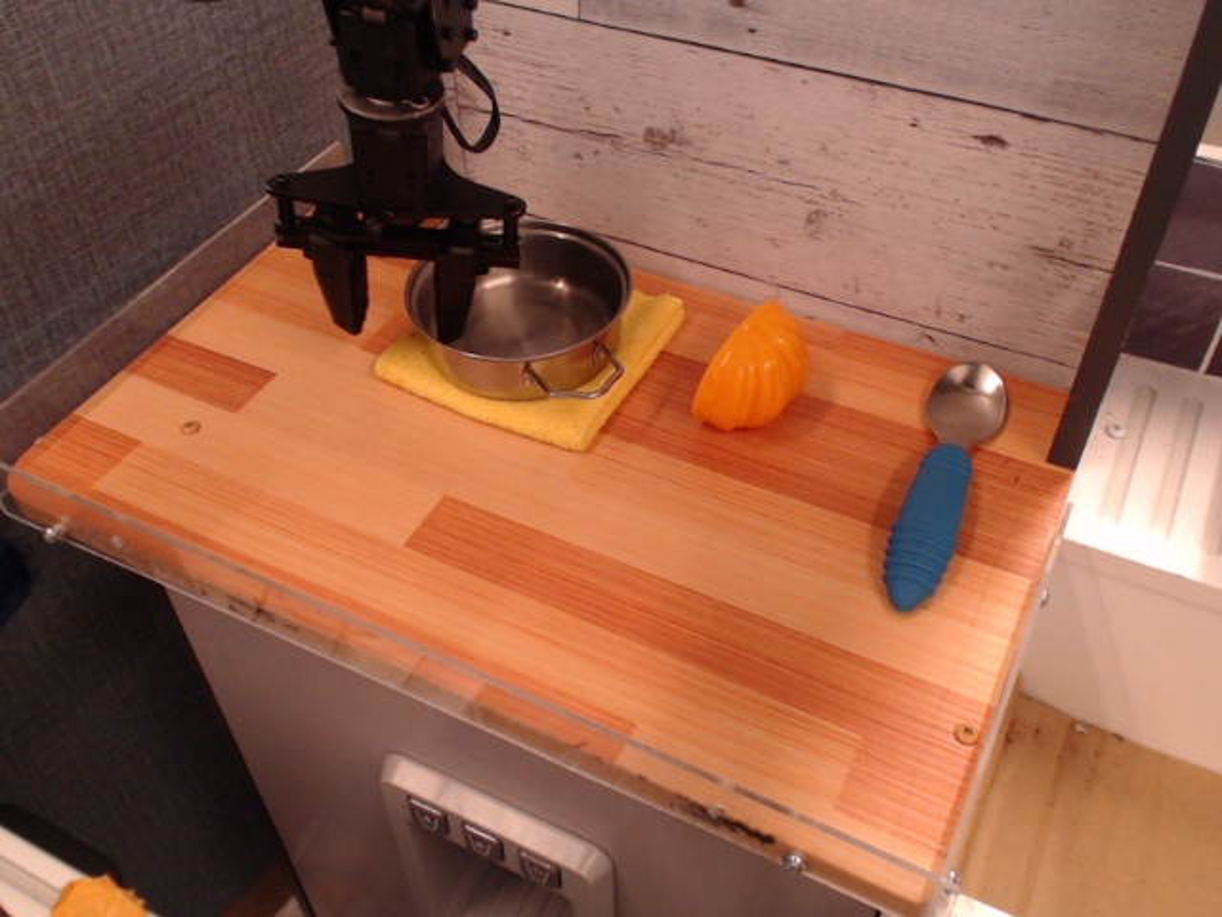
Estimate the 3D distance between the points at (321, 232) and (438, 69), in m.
0.086
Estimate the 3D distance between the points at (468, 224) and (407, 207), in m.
0.028
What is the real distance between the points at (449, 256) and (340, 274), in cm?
4.7
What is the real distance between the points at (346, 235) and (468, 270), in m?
0.052
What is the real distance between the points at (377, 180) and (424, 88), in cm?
4.2
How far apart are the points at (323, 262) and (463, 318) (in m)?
0.061
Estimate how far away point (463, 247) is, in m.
0.470
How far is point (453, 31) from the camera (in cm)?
41.9
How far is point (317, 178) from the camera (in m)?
0.469
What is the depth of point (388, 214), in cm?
45.7
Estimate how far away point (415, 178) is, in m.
0.448
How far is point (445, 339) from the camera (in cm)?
50.3
